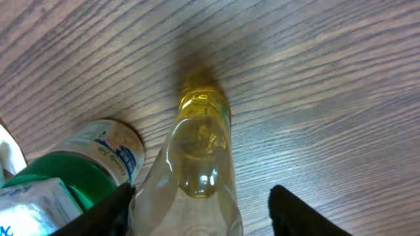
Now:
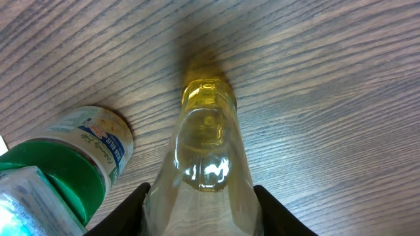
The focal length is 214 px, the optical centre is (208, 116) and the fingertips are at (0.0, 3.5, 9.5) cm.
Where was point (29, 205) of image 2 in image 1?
[52, 215]
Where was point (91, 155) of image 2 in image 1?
[107, 167]
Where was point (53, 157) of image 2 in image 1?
[73, 169]
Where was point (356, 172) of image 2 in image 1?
[362, 184]
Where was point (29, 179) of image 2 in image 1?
[53, 191]
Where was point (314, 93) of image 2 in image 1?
[318, 107]
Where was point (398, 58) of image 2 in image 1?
[398, 74]
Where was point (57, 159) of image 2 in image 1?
[77, 171]
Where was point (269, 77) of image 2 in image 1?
[274, 92]
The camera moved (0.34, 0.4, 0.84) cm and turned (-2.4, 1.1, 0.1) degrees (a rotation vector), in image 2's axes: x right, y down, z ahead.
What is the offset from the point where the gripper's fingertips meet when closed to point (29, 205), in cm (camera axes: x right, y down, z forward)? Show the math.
Same point in image 1: (52, 215)
Lens distortion: small
Without the rotation = (52, 215) rotated by (2.4, -1.1, -0.1) degrees = (49, 206)
Shift in x = 49 - 29 = 20 px
Pixels from centre = 49 - 208 = -159 px
Depth = (focal length × move right - pixels from centre × move ahead) / shift = (214 × 0.34 - (-159) × 0.84) / 20 = (72.76 - (-133.56)) / 20 = 206.32 / 20 = 10.3 cm
Right of the camera = (x - centre x) × depth / focal length = (29 - 208) × 10.3 / 214 = -8.6 cm
Down from the camera = (y - centre y) × depth / focal length = (205 - 116) × 10.3 / 214 = 4.3 cm
Offset = (right, down, depth) - fingertips = (-8.6, 4.3, 10.3) - (0.0, 3.5, 9.5) = (-8.6, 0.8, 0.8) cm
Between the fingers? no
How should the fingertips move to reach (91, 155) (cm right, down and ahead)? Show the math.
Same point in image 1: (107, 167)
Lens distortion: small
Without the rotation = (107, 167) rotated by (2.4, -1.1, -0.1) degrees = (103, 158)
Shift in x = 103 - 91 = 12 px
Pixels from centre = 103 - 208 = -105 px
Depth = (focal length × move right - pixels from centre × move ahead) / shift = (214 × 0.34 - (-105) × 0.84) / 12 = (72.76 - (-88.2)) / 12 = 160.96 / 12 = 13.4 cm
Right of the camera = (x - centre x) × depth / focal length = (91 - 208) × 13.4 / 214 = -7.3 cm
Down from the camera = (y - centre y) × depth / focal length = (155 - 116) × 13.4 / 214 = 2.4 cm
Offset = (right, down, depth) - fingertips = (-7.3, 2.4, 13.4) - (0.0, 3.5, 9.5) = (-7.3, -1.1, 3.9) cm
Between the fingers? no
